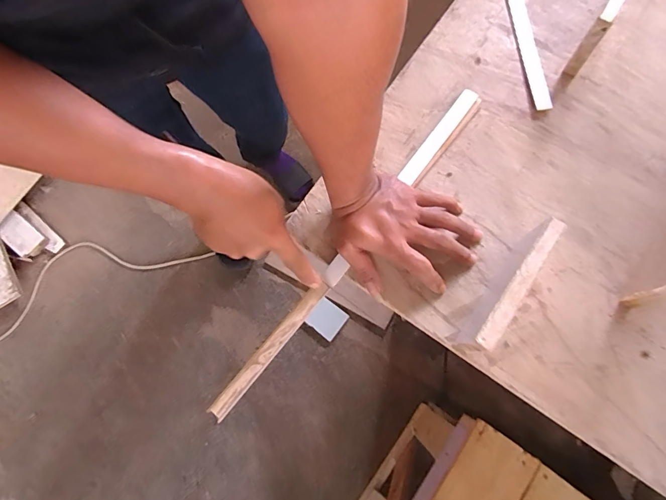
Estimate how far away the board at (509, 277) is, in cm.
40.6
